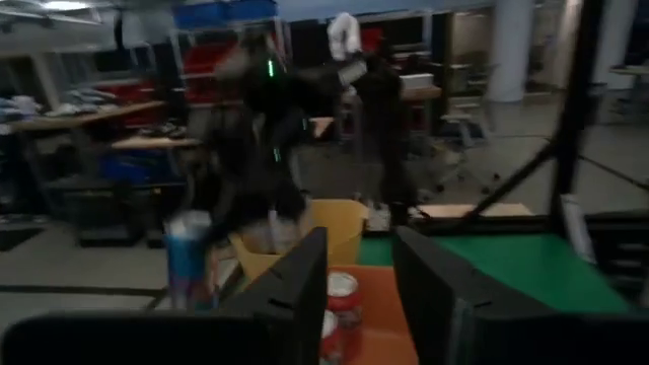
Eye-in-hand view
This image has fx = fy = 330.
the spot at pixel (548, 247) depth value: 0.73 meters
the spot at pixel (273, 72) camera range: 0.36 meters
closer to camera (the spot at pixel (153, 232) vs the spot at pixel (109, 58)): the spot at pixel (153, 232)
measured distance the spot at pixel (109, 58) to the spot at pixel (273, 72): 5.32 meters
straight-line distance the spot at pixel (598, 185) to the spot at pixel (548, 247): 3.09 meters
